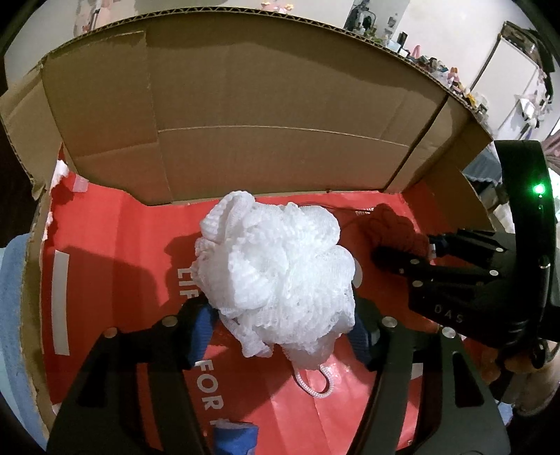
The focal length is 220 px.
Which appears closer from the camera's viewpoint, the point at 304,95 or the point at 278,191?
the point at 304,95

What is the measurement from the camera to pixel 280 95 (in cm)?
10.5

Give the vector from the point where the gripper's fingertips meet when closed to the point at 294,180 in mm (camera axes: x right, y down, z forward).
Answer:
(14, -70, 43)

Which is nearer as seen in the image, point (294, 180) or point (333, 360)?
point (333, 360)

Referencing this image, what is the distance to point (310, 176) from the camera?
0.574ft

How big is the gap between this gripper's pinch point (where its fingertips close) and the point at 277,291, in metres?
0.054

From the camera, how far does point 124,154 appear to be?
0.104 m

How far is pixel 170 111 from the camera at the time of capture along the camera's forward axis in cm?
9.4

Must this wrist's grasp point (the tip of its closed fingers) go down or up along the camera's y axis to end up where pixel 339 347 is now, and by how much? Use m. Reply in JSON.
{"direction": "down", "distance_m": 0.051}

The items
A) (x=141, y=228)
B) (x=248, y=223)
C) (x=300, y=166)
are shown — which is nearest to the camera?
(x=248, y=223)

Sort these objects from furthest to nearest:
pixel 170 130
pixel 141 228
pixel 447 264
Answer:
pixel 447 264
pixel 141 228
pixel 170 130

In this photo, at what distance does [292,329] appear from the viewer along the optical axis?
7.5 centimetres

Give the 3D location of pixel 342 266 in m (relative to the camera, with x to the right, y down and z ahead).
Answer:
(0.028, 0.019, 0.091)

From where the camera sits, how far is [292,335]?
76 millimetres

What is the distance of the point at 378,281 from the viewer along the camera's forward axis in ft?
0.545

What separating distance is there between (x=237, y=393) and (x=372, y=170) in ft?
0.686

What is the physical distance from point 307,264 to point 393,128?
0.444ft

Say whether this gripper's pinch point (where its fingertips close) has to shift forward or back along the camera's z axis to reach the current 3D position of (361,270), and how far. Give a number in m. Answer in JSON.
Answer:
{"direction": "forward", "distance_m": 0.036}

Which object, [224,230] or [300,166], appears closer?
[224,230]

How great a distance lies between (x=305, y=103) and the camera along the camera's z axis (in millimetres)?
113

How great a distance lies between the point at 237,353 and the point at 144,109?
0.149m

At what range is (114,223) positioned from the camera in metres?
0.113

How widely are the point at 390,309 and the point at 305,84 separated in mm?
177

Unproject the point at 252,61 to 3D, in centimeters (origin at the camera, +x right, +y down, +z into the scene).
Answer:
(-1.2, -7.9, 8.4)

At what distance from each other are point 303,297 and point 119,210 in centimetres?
13.0

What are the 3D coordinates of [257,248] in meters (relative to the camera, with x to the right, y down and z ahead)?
(-0.008, 0.009, 0.079)

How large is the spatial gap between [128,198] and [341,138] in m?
0.161
